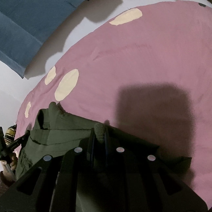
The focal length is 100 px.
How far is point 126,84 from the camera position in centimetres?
13.6

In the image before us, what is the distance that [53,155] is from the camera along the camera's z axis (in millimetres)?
152

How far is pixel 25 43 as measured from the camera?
0.344 meters

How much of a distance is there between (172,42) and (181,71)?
0.062 metres

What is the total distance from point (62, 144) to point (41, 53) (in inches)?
26.92

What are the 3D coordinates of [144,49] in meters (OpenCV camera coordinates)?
(0.065, -0.093, 0.138)

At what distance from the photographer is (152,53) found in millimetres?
127

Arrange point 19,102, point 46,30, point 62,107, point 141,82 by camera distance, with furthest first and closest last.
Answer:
point 19,102 > point 46,30 > point 62,107 > point 141,82

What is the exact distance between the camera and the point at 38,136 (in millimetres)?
211

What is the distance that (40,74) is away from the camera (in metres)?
0.679

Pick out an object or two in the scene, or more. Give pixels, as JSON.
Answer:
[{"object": "knitted sleeve", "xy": [0, 185]}]

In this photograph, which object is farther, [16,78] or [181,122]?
[16,78]

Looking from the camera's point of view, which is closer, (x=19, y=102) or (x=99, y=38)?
(x=99, y=38)

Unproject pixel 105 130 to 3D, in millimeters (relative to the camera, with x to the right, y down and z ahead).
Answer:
(0, 27, 108)

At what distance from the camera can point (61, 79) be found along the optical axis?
283 mm

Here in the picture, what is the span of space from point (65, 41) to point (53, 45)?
8.8cm

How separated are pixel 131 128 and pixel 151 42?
0.477 feet

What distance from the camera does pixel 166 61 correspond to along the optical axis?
4.32 inches
